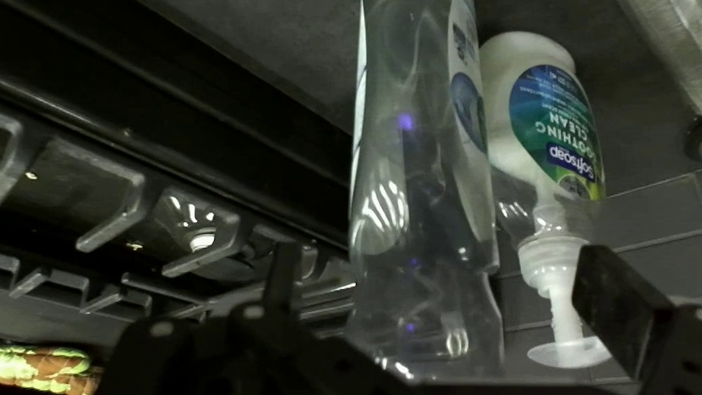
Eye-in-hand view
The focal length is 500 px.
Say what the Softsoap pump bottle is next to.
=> The Softsoap pump bottle is next to a tall clear bottle.
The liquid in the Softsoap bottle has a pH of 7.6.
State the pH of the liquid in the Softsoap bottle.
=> pH 7.6
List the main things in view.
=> Clear bottle, Softsoap pump bottle, stove grates, gripper fingers
Let me know the depth of the spot at pixel column 646, row 270.
=> Approximately 15 in
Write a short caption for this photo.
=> Upside-down view of bottles beside a stovetop
